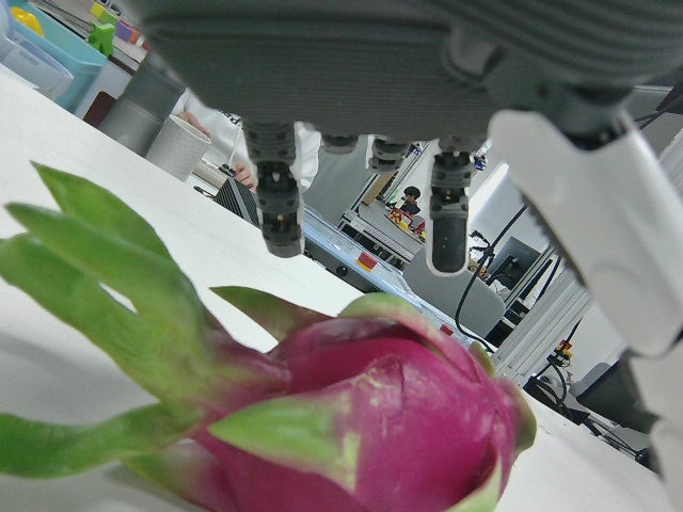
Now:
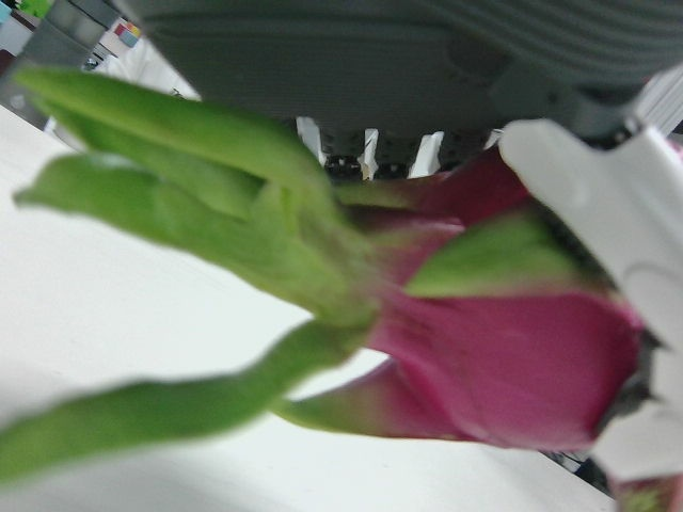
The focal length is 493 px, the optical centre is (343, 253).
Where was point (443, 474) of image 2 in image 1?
[552, 472]
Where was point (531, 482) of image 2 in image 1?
[614, 476]
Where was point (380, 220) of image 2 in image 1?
moved
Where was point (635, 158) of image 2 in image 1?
moved
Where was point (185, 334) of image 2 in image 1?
hidden
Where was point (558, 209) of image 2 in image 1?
moved
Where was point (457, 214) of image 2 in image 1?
moved
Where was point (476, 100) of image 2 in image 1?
on the gripper
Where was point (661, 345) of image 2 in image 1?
out of view
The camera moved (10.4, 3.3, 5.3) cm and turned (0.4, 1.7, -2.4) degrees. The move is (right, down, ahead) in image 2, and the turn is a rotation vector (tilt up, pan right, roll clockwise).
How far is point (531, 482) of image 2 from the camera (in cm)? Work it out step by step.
Same point in image 1: (614, 476)
Lens distortion: small
Corrected for the turn = (614, 476) rotated by (-0.4, -1.7, 2.4) degrees = (587, 487)
Shift in x = 587 - 531 = 56 px
Pixels from centre = 587 - 343 = 244 px
Depth = (focal length · move right - pixels from centre · move ahead) / shift = (493 · 10.4 - 244 · 5.3) / 56 = (5127.2 - 1293.2) / 56 = 3834 / 56 = 68.5 cm
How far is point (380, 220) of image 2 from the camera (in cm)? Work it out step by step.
Same point in image 1: it moved, so can't triangulate
Estimated depth ≈ 10.1 cm
